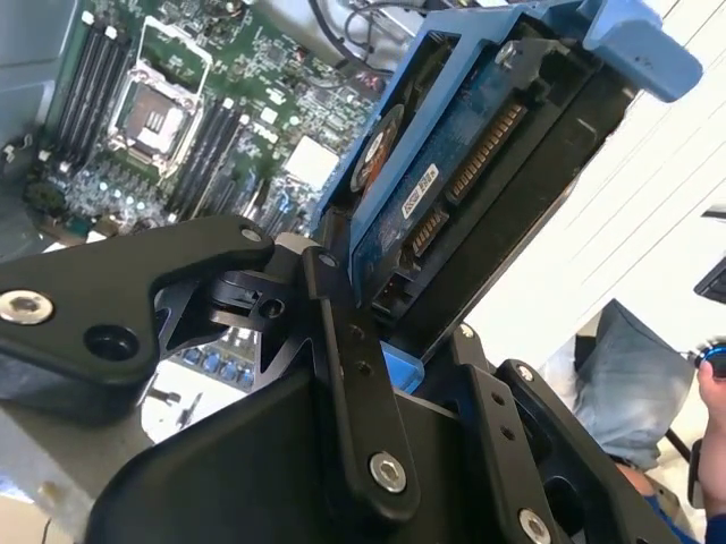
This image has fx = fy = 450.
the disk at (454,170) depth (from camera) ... 0.099 metres
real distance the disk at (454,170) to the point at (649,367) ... 1.063 metres
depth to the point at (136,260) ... 0.078 metres
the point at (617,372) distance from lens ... 0.974 metres
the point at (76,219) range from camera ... 0.501 metres
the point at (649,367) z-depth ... 0.953 metres
